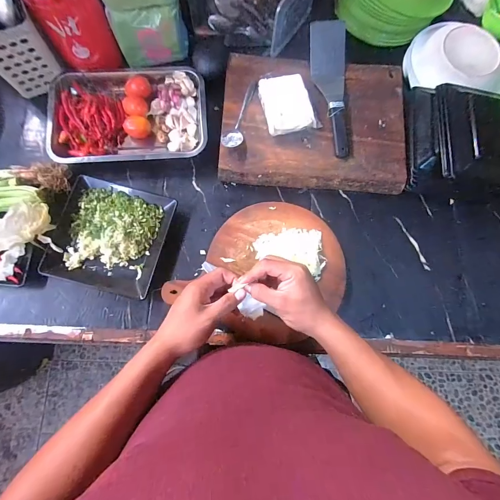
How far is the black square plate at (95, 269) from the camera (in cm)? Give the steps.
Opposite edges: (50, 232), (158, 261)
Actual size: about 20.6 cm
Size in pixels = sqrt((158 - 50)^2 + (261 - 232)^2) = 112 px
Focal length: about 280 px
Depth = focal length * actual size / size in pixels = 280 * 20.6 / 112 = 51.5 cm
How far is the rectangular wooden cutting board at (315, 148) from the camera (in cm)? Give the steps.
Opposite edges: (220, 131), (405, 130)
Actual size: about 37.0 cm
Size in pixels = sqrt((405 - 220)^2 + (131 - 130)^2) = 185 px
Depth = focal length * actual size / size in pixels = 280 * 37.0 / 185 = 56.0 cm
